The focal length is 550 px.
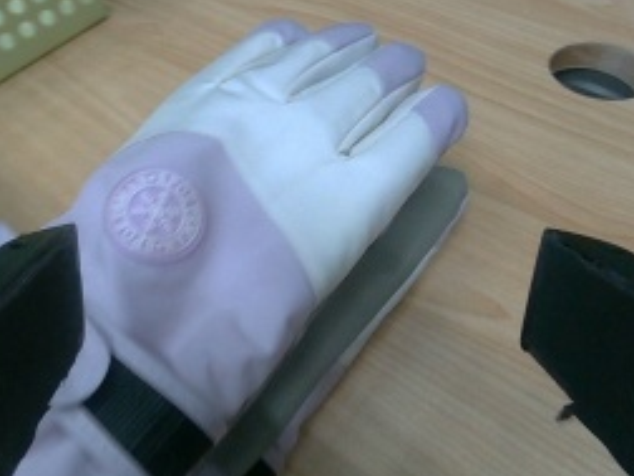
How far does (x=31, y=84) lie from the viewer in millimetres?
311

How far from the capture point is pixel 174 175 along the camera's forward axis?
6.30 inches

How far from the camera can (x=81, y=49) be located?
0.333 m

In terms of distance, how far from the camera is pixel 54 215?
25.1 cm

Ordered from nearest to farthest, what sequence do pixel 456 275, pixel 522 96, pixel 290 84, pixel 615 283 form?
1. pixel 615 283
2. pixel 290 84
3. pixel 456 275
4. pixel 522 96

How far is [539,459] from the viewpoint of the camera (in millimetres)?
189

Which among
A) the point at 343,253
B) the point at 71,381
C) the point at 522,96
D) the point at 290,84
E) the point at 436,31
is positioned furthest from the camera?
the point at 436,31

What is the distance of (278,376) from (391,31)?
237mm

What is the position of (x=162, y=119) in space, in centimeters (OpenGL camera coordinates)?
(-5.4, 4.1, -18.6)

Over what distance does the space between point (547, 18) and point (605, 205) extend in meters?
0.145

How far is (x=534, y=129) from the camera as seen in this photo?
28.4 centimetres

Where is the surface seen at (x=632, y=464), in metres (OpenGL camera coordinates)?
(0.041, -0.030, -0.077)

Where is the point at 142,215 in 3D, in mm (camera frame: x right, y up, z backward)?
(-50, 6, -152)

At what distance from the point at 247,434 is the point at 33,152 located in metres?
0.200

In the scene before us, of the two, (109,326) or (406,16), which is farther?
(406,16)

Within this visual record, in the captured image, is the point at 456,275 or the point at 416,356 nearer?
the point at 416,356

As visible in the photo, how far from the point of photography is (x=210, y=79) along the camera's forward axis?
0.202 meters

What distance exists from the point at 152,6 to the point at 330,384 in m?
0.291

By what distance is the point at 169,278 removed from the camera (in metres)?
0.150

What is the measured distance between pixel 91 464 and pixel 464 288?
156mm

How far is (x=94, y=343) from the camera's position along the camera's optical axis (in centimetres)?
13.1

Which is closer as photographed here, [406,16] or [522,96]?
[522,96]

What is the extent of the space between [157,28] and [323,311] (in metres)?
0.244
